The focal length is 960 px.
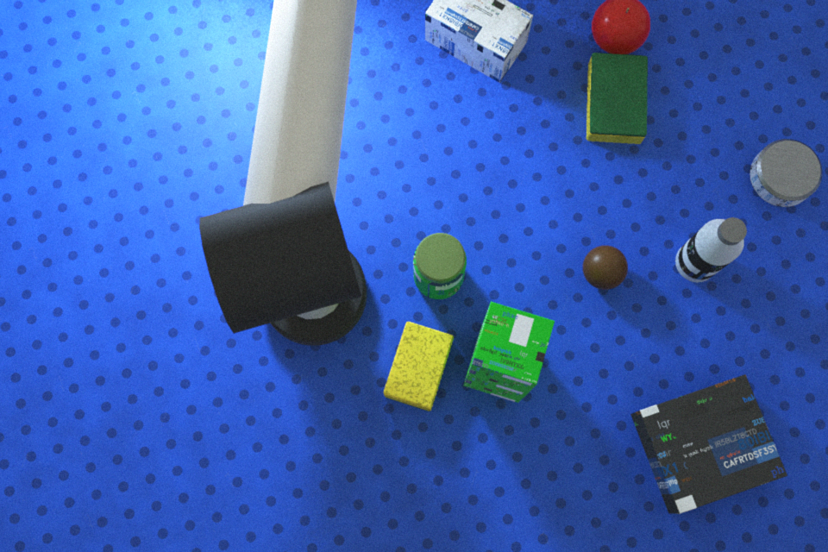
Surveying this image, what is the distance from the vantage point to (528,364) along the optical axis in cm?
102.6

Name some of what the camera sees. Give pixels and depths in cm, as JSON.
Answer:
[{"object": "can", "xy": [786, 172], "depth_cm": 124.3}, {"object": "bottle", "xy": [711, 249], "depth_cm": 113.5}]

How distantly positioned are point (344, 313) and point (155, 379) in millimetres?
256

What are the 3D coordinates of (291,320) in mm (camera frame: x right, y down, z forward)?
(-154, 56, 1201)

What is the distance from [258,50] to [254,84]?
0.050 m

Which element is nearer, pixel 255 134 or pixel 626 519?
pixel 255 134

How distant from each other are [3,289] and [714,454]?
91.8cm

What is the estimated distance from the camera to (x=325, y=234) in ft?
2.542

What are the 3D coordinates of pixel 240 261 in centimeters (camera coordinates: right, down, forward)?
(-13.9, -1.1, 77.0)

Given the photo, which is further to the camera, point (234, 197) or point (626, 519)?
point (234, 197)

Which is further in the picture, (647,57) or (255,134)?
(647,57)

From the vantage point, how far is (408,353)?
118.6cm

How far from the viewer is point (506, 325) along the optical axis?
1.036m

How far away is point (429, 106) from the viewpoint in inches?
51.30

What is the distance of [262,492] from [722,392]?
1.887 ft

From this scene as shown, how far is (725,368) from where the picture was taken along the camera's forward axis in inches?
48.03

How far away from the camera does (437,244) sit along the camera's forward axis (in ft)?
3.784

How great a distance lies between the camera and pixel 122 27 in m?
1.332
